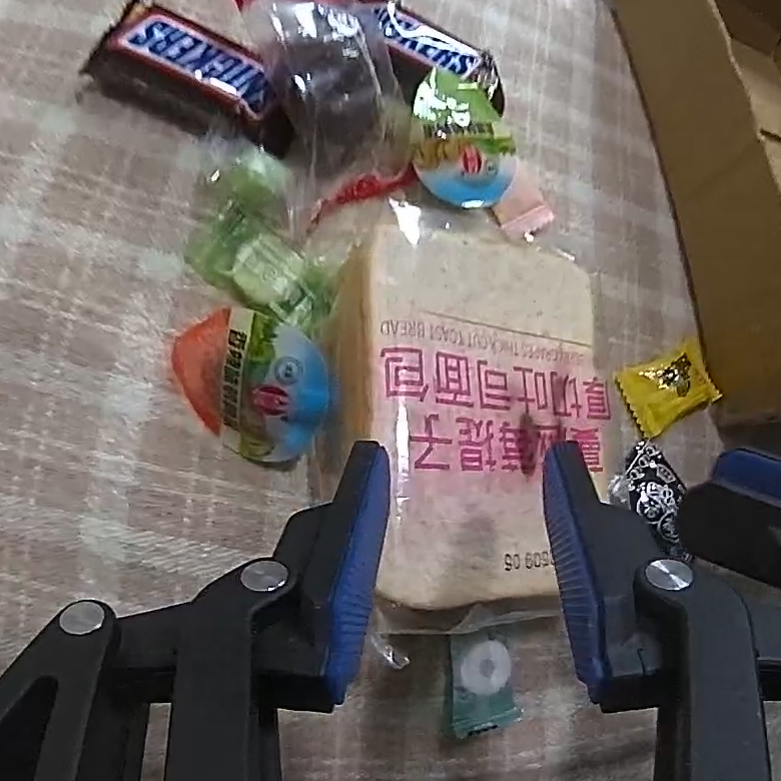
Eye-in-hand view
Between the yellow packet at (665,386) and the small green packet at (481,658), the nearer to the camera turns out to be the small green packet.
